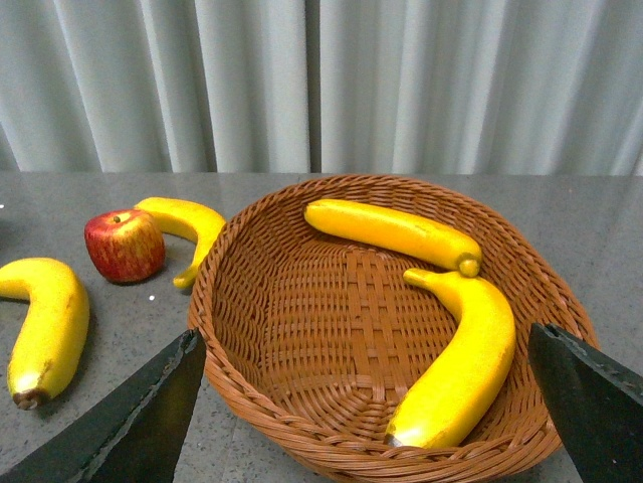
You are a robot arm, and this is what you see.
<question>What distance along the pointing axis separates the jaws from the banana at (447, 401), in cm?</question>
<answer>7.1 centimeters</answer>
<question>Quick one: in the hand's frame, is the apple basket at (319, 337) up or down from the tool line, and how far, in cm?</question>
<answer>14.6 centimeters down</answer>
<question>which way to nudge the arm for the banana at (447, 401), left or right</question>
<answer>right</answer>
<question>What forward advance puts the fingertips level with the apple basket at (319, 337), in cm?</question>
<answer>15.7 centimeters</answer>
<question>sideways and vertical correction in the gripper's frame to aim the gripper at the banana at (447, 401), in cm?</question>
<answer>6.1 centimeters right / 11.4 centimeters down</answer>
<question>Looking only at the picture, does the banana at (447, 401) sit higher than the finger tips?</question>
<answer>no</answer>
